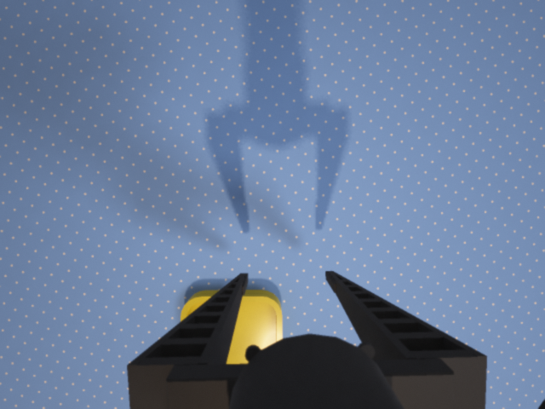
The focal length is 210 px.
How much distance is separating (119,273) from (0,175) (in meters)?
0.14

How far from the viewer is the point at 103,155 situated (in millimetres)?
197

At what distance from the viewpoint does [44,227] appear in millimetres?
199

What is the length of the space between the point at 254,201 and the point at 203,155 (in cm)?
6.5

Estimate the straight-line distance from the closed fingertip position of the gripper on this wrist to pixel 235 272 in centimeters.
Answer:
6.1

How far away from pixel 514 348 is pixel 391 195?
206 millimetres

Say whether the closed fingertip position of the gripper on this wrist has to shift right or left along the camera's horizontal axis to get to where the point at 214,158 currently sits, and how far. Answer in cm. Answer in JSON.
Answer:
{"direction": "left", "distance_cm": 6.8}

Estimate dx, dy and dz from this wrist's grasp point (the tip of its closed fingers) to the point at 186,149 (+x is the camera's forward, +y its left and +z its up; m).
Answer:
(0.031, 0.094, 0.110)

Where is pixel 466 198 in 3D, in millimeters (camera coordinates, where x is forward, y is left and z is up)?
(205, -192, 5)

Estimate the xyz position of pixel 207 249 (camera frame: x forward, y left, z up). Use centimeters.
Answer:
(20.2, 6.4, -4.4)

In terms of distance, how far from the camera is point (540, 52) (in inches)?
7.86

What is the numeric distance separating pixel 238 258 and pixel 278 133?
128mm

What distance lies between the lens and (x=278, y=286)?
20.5 cm

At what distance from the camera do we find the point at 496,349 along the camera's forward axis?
21.2 cm

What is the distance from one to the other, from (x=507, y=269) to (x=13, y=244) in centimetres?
48.9

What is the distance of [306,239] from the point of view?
8.01 inches

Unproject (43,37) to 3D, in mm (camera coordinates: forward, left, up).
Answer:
(191, 212, 154)

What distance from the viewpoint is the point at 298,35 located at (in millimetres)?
195

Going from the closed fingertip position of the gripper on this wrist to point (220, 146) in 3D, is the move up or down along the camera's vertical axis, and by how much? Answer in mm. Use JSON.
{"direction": "up", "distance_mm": 114}

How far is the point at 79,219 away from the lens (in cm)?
19.9

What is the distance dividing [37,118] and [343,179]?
0.971 ft

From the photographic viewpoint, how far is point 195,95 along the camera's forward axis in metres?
0.20
